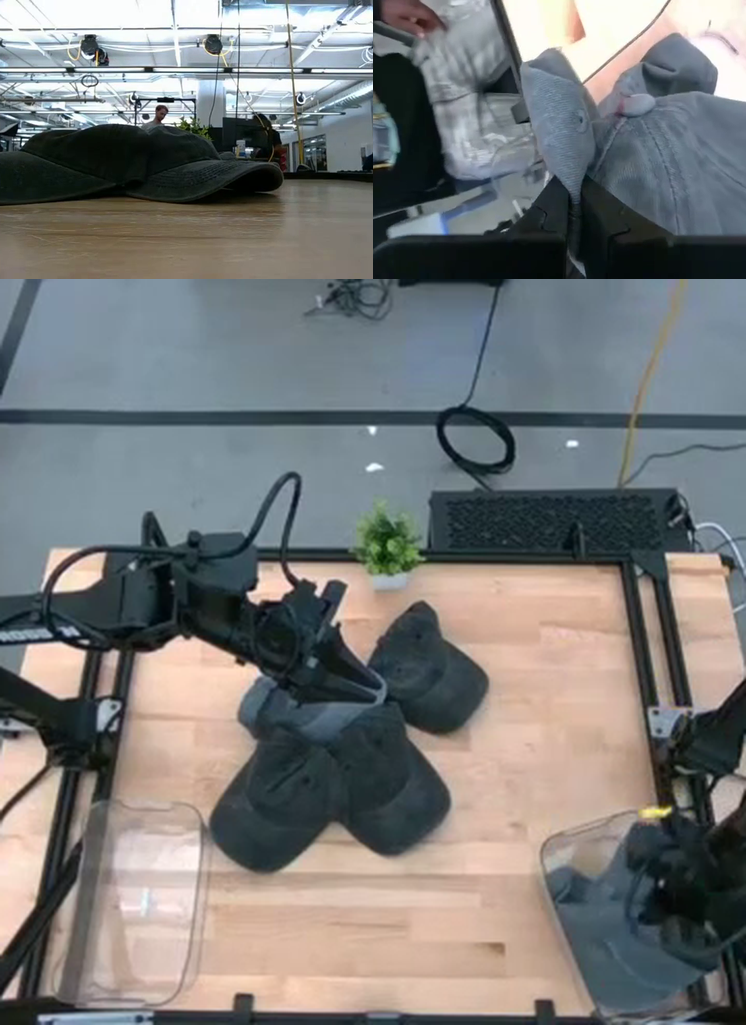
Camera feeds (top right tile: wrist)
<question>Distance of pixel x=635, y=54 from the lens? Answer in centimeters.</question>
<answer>Around 27.4 cm.</answer>
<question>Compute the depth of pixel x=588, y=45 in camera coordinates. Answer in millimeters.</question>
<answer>Close to 293 mm.</answer>
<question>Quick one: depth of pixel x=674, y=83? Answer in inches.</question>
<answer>I'd say 7.5 in.</answer>
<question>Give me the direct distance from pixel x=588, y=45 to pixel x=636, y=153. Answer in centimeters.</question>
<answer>Somewhere around 20.7 cm.</answer>
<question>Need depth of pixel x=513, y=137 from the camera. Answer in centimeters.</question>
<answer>It's about 67.8 cm away.</answer>
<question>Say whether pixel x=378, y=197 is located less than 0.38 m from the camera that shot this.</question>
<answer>nope</answer>
